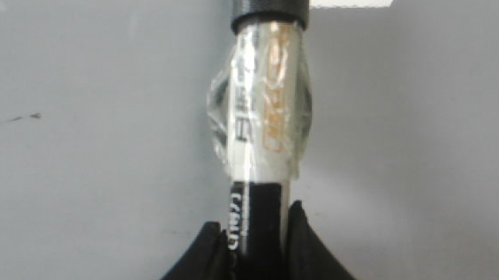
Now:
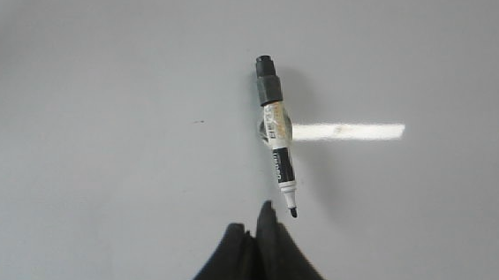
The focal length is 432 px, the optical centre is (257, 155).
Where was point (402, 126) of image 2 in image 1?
out of view
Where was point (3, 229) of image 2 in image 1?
out of view
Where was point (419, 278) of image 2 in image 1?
out of view
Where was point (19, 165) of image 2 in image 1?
out of view
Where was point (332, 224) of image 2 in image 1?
out of view
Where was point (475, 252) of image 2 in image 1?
out of view
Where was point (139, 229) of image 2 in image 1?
out of view
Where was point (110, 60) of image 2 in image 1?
out of view
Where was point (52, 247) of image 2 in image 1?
out of view
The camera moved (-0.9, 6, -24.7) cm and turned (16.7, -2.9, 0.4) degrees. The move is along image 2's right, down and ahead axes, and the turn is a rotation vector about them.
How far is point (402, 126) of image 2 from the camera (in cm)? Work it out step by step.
Match in image 1: out of view, so can't triangulate
Estimated depth ≈ 39.0 cm
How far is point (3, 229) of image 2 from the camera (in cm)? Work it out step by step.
Match in image 1: out of view, so can't triangulate
Estimated depth ≈ 37.3 cm
